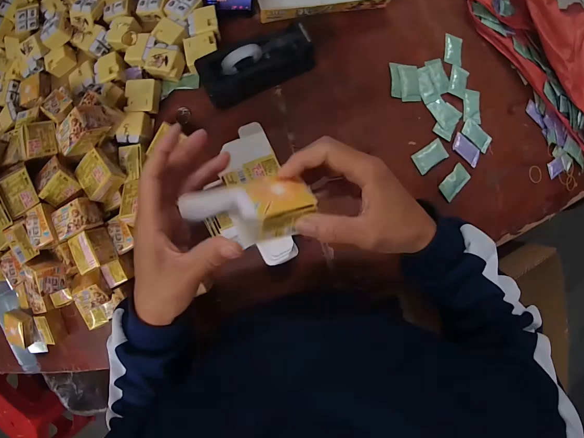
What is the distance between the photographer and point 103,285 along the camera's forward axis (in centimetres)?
36.0

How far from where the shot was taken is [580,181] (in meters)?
0.438

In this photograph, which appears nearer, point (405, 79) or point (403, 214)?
point (403, 214)

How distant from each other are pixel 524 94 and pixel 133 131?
633 mm

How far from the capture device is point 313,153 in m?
0.252

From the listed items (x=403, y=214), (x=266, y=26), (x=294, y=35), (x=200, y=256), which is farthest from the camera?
(x=266, y=26)

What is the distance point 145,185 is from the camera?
0.749 feet

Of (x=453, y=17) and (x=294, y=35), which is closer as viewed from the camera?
(x=294, y=35)

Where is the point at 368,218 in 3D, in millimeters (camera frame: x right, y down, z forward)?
(61, 0, 249)

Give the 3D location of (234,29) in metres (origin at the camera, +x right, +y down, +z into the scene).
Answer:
(-0.091, -0.277, 0.408)

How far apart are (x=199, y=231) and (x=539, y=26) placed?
63.9cm

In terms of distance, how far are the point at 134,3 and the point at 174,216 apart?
0.385 m

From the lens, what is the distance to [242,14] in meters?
0.401

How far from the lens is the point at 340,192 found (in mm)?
313

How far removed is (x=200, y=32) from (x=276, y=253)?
0.309 metres

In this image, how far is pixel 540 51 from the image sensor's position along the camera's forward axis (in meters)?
0.392

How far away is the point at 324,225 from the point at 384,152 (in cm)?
22.2

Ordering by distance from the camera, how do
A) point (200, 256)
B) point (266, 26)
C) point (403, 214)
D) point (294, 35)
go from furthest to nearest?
point (266, 26) → point (294, 35) → point (403, 214) → point (200, 256)

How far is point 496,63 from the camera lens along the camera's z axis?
1.373 ft

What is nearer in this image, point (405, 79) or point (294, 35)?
point (294, 35)

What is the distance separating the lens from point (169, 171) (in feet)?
0.852

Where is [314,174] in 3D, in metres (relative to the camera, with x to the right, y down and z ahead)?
(0.022, -0.043, 0.309)

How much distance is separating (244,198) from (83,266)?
0.237 m
